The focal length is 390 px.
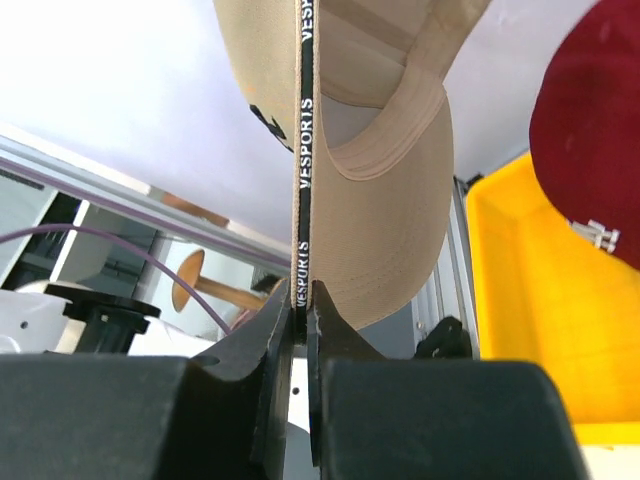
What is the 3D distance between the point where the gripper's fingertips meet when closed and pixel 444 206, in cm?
11.7

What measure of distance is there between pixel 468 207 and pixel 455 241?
0.090m

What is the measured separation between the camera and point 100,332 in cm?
36.0

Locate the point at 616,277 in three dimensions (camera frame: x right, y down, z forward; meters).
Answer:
(0.242, 0.026, 0.316)

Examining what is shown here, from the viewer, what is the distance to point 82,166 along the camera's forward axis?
1.866ft

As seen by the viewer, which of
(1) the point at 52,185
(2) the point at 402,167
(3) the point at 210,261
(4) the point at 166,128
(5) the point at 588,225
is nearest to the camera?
(2) the point at 402,167

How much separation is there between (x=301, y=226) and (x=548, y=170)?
217mm

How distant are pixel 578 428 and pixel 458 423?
0.287 metres

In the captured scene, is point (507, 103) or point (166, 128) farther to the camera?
point (166, 128)

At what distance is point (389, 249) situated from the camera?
19.9cm

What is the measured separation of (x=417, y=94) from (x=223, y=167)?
0.400 meters

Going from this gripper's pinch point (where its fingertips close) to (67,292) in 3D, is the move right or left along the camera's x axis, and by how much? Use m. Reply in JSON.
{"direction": "left", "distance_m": 0.244}

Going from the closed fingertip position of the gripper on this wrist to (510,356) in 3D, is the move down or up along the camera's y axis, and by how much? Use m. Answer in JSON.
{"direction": "down", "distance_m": 0.076}

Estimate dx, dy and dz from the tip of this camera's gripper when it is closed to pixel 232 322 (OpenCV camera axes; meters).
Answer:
(-0.236, 0.195, 0.932)

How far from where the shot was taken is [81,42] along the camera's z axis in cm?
42.0

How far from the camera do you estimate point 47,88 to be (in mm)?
469

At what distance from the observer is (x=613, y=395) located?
11.09 inches

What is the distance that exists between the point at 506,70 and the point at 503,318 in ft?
0.869

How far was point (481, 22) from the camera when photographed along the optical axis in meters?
0.378

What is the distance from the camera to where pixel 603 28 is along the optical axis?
209 mm

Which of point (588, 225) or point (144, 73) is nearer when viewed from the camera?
point (588, 225)

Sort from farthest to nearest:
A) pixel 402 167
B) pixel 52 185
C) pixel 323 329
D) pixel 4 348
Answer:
pixel 52 185 → pixel 4 348 → pixel 402 167 → pixel 323 329

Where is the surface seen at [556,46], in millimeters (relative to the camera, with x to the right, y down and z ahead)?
(238, -201, 390)

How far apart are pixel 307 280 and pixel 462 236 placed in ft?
1.338

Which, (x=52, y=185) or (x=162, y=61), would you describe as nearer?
(x=162, y=61)

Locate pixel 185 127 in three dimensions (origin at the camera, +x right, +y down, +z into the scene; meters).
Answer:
(-0.176, -0.154, 0.508)

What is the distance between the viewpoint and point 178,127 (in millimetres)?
508
